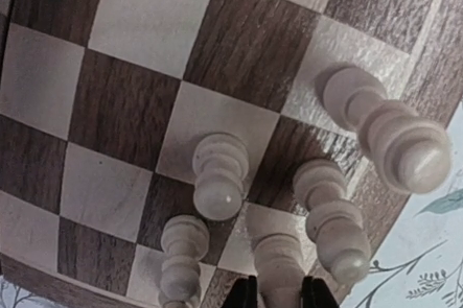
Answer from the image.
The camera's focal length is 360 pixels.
**how far should the hand go to the side and up or down to be in front of the pawn @ column 185, row 239**
left: 0.029 metres, up: 0.008 metres

**Looking down the gripper's axis, how far ahead of the tips is the pawn @ column 185, row 239?**
0.013 metres

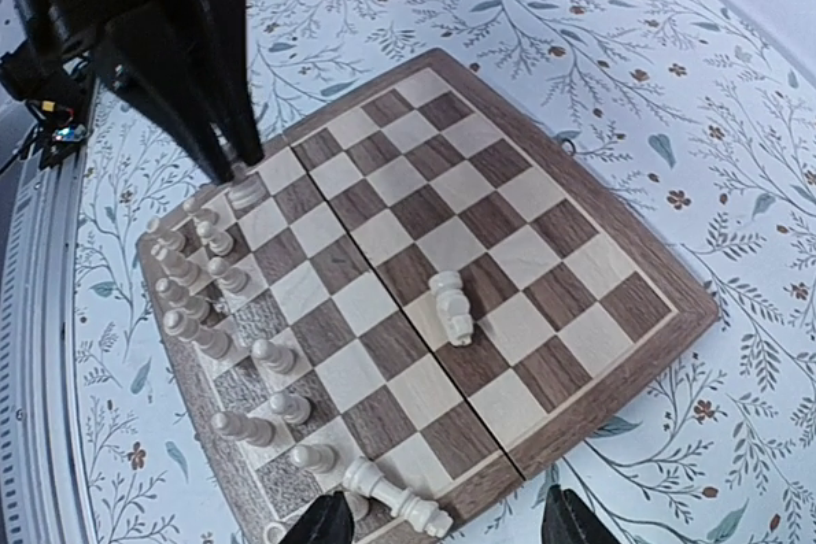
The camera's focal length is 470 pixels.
**how far should the hand go to the side and up or down to be in front of the board @ column 418, row 176**
left: 0.013 metres, up: 0.020 metres

**Looking down the gripper's axis, how far ahead of the tips is the board @ column 418, row 176?**
0.228 metres

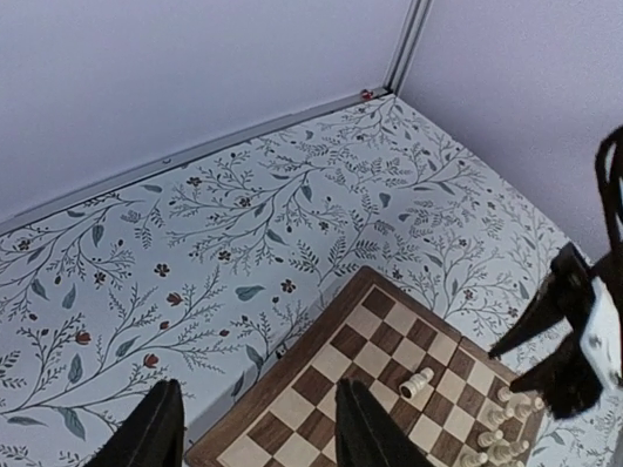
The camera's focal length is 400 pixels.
**how far should the hand go to the side and up or down to be in front of the small pawn @ column 489, row 437**
right: 0.228 metres, down: 0.258 metres

**Looking down the gripper's axis, how far ahead of the tips is the small pawn @ column 489, row 437?**
0.108 metres

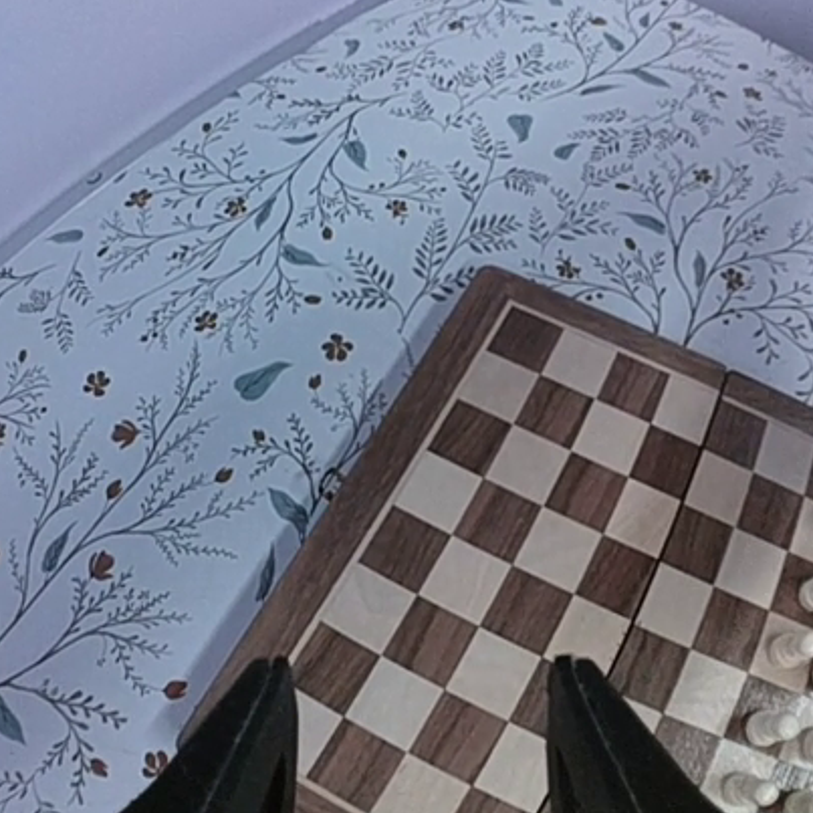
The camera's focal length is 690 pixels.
**how far should the hand go to the side and up or down to be in front of the pale pawn @ column 769, row 729**
right: 0.148 metres, down: 0.163 metres

**Looking down the gripper's axis, how far ahead of the tips is the pale pawn @ column 769, row 729?**
0.080 metres

